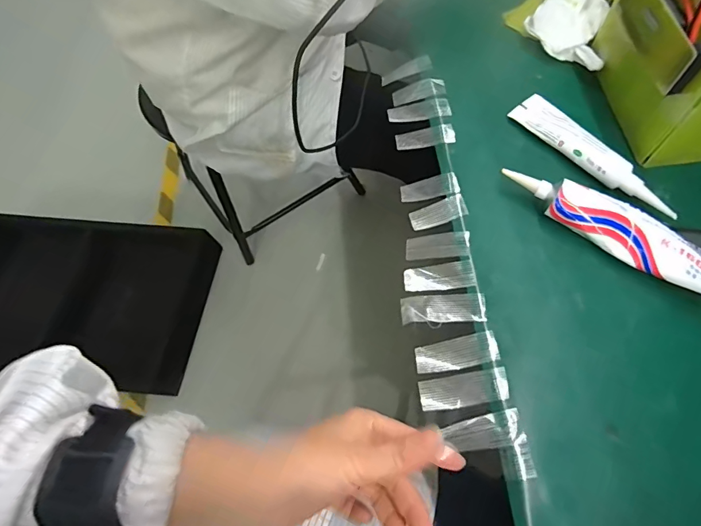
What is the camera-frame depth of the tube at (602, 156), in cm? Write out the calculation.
Opposite edges: (518, 105), (677, 218)
Actual span parallel to the image plane: about 16.6 cm
Apparent span = sqrt((677 - 518)^2 + (218 - 105)^2) = 195 px
Focal length: about 430 px
Depth = focal length * actual span / apparent span = 430 * 16.6 / 195 = 36.6 cm
